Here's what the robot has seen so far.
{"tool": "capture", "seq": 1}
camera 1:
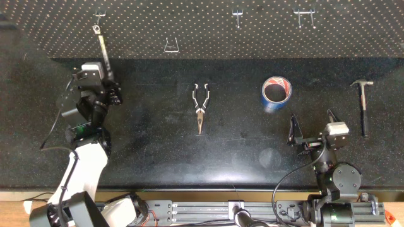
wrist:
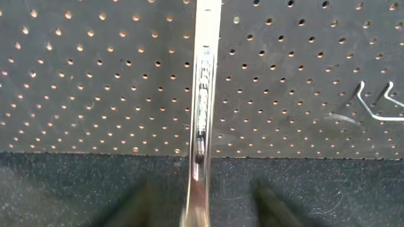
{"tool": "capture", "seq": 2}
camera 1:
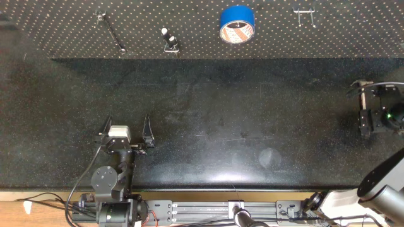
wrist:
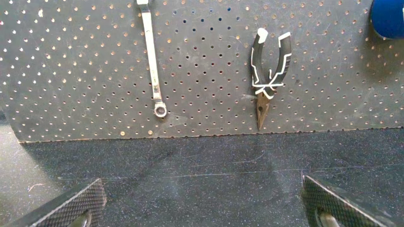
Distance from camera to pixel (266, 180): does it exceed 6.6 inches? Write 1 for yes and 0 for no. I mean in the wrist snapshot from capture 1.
1
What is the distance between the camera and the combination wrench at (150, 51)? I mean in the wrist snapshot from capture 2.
~12.0 inches
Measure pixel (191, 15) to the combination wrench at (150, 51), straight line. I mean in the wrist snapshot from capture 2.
~3.1 inches
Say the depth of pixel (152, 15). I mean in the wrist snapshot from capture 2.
~11.5 inches
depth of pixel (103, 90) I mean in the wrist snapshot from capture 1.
~7.9 inches
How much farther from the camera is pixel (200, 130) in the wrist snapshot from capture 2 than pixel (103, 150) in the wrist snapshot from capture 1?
4.4 inches
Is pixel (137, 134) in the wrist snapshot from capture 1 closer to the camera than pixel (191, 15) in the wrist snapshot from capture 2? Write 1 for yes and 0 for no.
1
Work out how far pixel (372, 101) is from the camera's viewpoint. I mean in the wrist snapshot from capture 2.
~13.5 inches
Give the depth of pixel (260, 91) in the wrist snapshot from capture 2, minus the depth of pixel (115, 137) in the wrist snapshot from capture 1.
2.9 inches
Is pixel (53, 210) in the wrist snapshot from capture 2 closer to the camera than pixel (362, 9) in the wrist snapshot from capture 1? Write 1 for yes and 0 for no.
1
